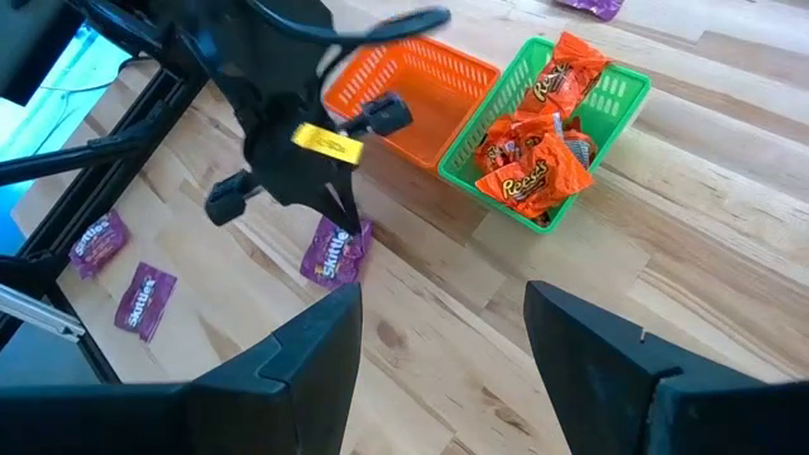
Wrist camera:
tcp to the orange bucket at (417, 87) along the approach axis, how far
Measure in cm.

39.1 cm in the pointing direction.

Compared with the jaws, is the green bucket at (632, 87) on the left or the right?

Confirmed: right.

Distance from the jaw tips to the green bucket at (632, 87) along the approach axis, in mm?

The green bucket at (632, 87): 260 mm.

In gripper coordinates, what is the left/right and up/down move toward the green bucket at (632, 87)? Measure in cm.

You'd move 16.8 cm right and 4.7 cm up.

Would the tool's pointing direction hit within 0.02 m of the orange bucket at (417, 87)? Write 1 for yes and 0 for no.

0

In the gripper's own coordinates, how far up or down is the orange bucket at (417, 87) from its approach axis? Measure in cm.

It's 4.3 cm up.

